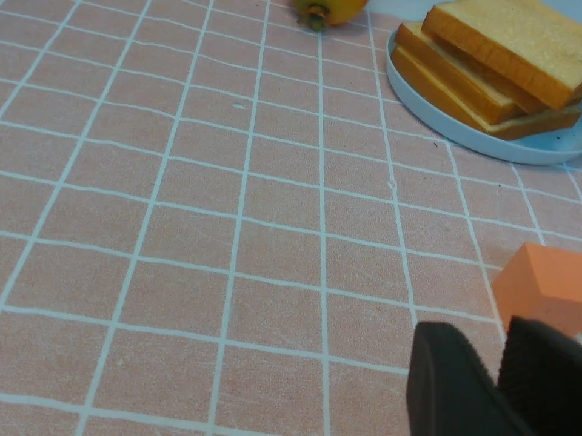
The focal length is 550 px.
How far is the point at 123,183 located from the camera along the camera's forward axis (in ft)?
0.978

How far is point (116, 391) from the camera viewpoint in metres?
0.217

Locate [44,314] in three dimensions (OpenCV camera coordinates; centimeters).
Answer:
(-10.5, 4.1, 23.1)

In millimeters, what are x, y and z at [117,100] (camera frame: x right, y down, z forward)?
(-111, -75, 347)

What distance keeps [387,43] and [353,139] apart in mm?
137

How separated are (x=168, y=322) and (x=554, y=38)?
0.344 metres

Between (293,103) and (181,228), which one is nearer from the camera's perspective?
(181,228)

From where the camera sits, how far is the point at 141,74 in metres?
0.375

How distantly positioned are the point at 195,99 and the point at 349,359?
0.683ft

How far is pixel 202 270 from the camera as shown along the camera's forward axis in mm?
272

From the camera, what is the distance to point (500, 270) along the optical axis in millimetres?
338

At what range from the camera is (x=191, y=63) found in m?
0.403

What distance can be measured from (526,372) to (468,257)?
24.3 centimetres

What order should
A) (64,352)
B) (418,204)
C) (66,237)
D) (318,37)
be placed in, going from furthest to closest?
(318,37) > (418,204) > (66,237) > (64,352)

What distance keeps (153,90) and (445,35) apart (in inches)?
8.63

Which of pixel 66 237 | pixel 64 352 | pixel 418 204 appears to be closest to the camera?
pixel 64 352

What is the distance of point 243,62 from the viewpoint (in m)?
0.427

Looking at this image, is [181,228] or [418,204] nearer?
[181,228]

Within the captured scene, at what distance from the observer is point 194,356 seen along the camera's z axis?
0.780 ft

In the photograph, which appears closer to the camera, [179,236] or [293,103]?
[179,236]

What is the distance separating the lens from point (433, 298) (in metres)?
0.305

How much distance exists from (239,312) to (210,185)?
88 millimetres

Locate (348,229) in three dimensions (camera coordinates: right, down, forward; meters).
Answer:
(0.034, 0.007, 0.326)
